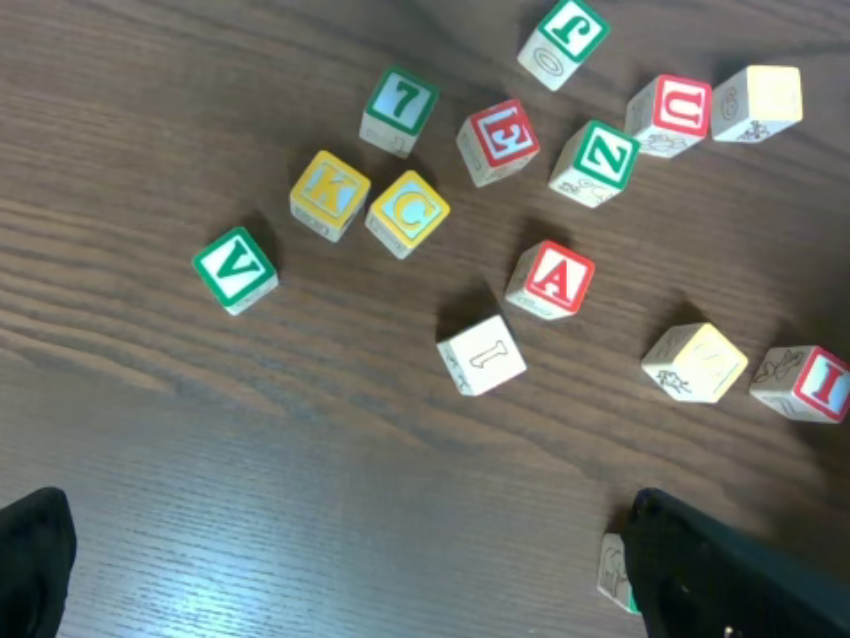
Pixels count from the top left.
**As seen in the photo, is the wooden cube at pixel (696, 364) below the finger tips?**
No.

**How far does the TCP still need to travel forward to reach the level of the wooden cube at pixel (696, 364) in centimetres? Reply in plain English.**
17.6 centimetres forward.

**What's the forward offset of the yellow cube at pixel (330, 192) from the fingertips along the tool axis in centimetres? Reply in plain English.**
About 20.9 centimetres along the axis.

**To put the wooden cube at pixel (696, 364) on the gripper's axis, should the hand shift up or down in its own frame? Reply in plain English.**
It's down.

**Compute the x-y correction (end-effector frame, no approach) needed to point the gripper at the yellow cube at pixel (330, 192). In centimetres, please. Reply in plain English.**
I'd say 0.7 centimetres left and 0.4 centimetres up.

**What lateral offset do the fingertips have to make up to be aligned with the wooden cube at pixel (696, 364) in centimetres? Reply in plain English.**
Should be 17.6 centimetres right.

